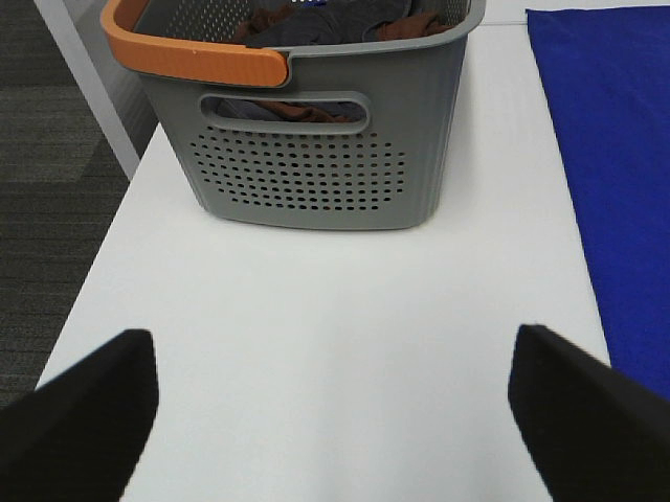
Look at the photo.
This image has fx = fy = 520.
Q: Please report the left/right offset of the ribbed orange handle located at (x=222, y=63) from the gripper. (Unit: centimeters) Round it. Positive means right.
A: -7
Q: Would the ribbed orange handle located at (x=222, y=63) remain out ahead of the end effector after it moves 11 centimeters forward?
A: Yes
